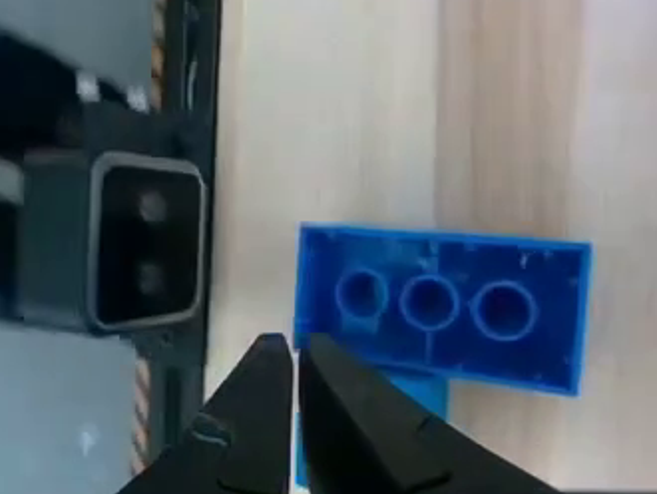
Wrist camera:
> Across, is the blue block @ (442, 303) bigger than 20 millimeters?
yep
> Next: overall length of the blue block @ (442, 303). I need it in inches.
3 inches
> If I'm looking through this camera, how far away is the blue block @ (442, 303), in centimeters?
16 centimeters
